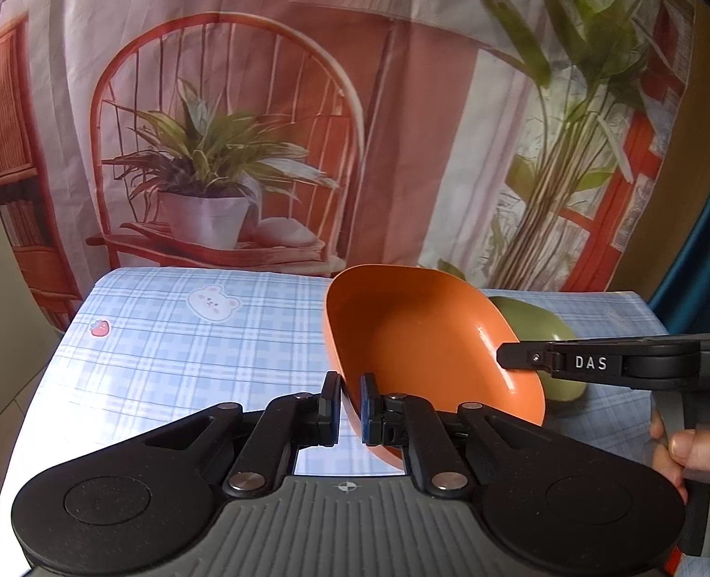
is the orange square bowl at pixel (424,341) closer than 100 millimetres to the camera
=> No.
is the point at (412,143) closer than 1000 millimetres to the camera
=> Yes.
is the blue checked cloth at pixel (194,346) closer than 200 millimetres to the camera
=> No.
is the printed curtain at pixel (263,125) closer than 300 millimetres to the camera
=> No.
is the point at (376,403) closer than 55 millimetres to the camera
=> No.
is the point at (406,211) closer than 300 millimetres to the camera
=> No.
